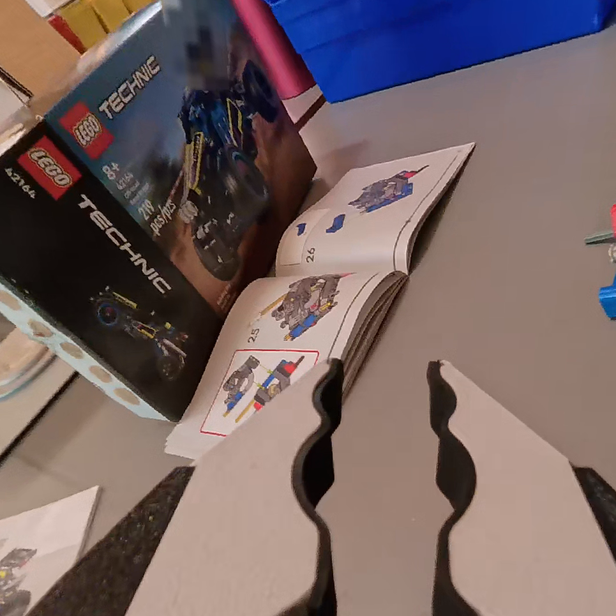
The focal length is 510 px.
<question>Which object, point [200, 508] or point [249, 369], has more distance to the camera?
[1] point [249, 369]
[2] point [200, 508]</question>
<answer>[1]</answer>
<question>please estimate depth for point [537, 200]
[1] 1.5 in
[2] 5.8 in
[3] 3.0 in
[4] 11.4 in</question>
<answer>[4]</answer>
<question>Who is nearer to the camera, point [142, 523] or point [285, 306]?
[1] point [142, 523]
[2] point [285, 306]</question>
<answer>[1]</answer>
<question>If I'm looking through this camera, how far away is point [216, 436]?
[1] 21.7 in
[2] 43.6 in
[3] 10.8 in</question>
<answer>[3]</answer>
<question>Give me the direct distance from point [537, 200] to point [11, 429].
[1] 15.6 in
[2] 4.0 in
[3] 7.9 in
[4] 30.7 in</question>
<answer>[1]</answer>
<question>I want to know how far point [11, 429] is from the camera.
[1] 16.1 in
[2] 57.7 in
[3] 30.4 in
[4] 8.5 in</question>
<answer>[1]</answer>
